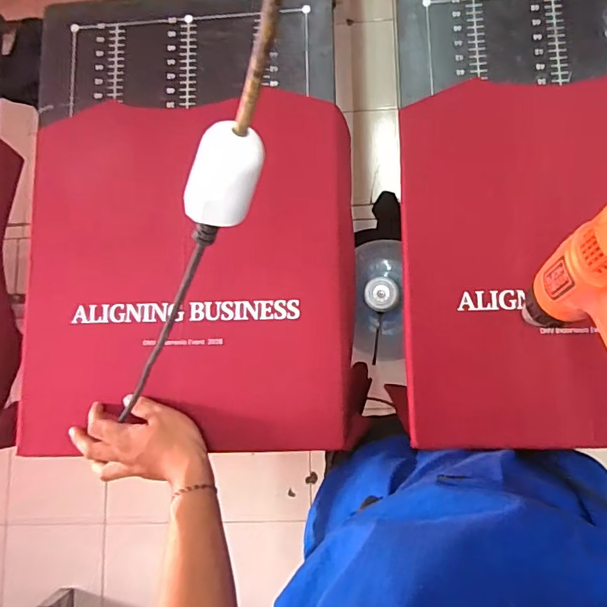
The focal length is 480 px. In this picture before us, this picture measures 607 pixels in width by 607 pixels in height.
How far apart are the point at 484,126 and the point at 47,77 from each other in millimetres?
599

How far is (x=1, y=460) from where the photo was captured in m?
1.77

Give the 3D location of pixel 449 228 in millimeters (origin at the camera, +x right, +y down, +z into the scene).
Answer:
(183, -93, 560)

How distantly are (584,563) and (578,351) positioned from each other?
274 mm

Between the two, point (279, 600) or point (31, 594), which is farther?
point (31, 594)

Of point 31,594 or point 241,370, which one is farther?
point 31,594

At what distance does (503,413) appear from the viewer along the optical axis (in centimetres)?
54.1

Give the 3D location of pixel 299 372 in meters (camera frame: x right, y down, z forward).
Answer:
(0.001, 0.078, 0.573)

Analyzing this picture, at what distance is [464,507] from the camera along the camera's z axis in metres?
0.36

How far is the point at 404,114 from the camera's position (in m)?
0.58

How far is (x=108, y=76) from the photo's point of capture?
2.183 feet

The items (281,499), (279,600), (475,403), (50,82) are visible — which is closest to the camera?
(279,600)

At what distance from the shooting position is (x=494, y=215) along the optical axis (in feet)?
1.81

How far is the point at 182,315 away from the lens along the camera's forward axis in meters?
0.61

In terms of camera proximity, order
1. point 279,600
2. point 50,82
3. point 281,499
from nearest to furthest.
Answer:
point 279,600, point 50,82, point 281,499

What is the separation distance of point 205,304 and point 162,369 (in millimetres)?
89

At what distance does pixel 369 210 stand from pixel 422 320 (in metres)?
0.94

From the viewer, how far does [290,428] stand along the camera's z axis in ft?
1.88

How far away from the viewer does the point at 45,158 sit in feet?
2.19

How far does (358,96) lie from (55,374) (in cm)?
126.1

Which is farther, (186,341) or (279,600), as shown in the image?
(186,341)

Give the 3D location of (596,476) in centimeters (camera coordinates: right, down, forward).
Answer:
(34.5, 20.1, 52.9)

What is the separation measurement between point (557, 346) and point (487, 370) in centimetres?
8.6
